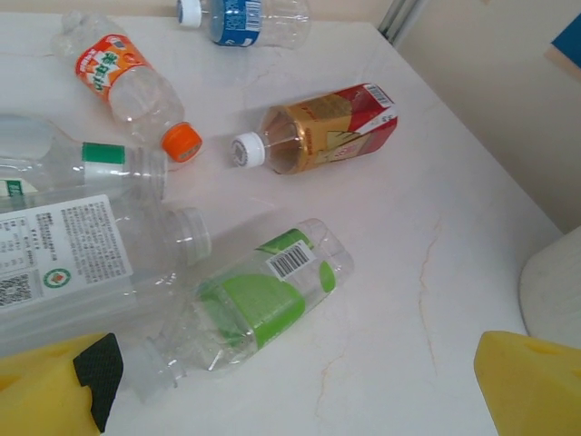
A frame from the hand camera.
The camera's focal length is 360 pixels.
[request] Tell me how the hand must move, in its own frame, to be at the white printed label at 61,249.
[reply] 5.3 inches left, 1.3 inches down, 4.1 inches forward
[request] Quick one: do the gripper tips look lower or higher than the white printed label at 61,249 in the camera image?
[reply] Lower
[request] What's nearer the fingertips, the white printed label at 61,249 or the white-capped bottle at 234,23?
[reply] The white printed label
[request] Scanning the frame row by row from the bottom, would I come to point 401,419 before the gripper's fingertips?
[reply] Yes
